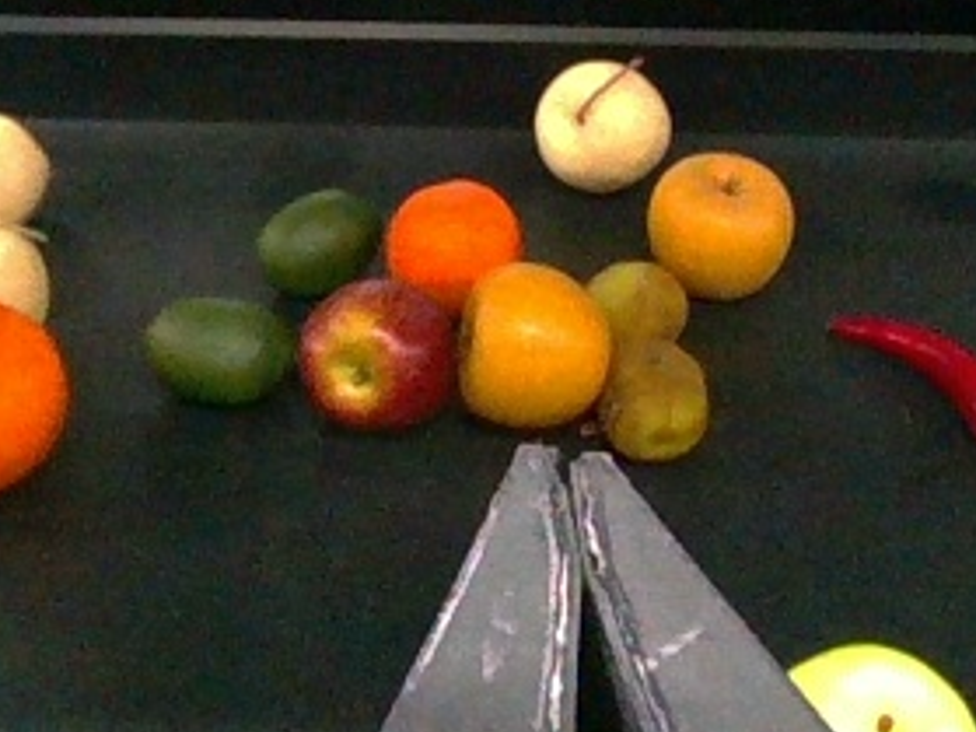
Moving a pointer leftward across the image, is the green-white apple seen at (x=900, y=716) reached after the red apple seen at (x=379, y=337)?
No
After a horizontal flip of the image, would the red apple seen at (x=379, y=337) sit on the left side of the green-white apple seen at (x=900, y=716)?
No
